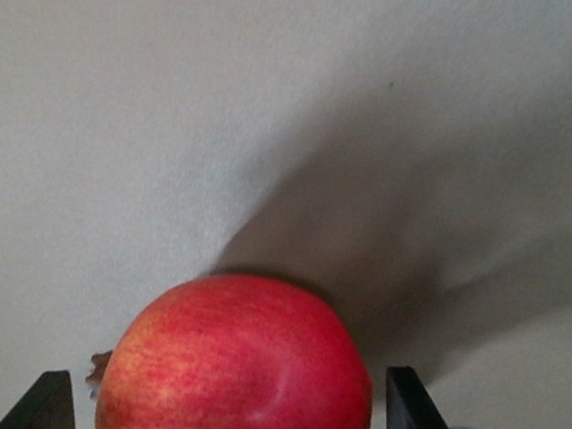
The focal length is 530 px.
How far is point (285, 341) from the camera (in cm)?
13.6
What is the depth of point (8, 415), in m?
0.12
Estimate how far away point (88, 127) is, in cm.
18.8
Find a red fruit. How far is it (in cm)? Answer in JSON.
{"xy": [237, 396], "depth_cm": 12.8}
